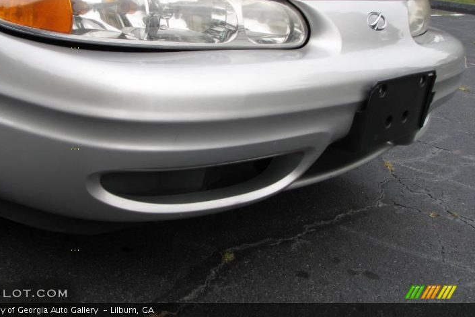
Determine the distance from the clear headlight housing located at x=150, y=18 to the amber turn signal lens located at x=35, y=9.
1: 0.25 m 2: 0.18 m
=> 2
